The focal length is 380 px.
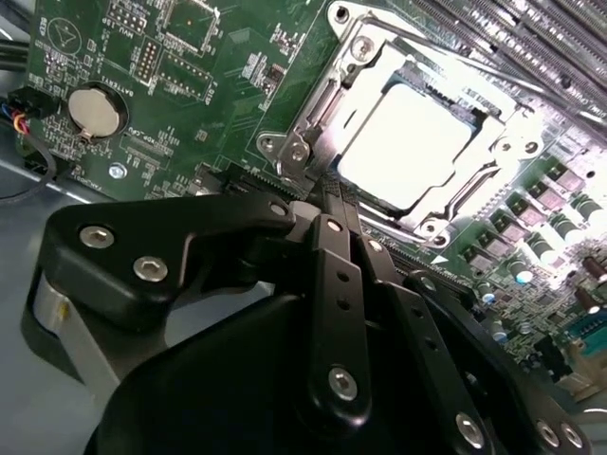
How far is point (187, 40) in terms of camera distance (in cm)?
13.8

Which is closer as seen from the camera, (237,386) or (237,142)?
(237,386)

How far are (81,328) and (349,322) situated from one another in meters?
0.051

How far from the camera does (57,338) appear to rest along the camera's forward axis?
76 mm

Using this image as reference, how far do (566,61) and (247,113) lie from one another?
120 millimetres

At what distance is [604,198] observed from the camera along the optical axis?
166 mm

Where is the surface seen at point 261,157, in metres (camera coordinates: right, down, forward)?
(-0.017, -0.029, 0.163)

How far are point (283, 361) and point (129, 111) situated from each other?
0.425ft

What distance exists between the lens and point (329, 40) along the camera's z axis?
136 millimetres

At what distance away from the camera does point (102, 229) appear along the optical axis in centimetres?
7.4

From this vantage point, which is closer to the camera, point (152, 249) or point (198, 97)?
point (152, 249)

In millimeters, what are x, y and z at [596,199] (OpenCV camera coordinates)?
(132, -12, 166)

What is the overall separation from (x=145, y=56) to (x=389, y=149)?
10.0cm

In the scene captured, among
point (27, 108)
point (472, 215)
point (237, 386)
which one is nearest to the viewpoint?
point (237, 386)

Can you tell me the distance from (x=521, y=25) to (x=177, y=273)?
139 mm

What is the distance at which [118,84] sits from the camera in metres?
0.148

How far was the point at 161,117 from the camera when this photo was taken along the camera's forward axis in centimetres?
15.5

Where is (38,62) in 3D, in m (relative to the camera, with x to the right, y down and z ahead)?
(-0.103, -0.064, 0.145)

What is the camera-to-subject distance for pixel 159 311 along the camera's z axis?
70 millimetres

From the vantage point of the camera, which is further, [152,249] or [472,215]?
[472,215]

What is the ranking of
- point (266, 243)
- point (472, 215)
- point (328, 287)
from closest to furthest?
point (328, 287) < point (266, 243) < point (472, 215)

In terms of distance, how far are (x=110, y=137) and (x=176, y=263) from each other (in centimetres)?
10.8

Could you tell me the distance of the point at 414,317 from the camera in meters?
0.090
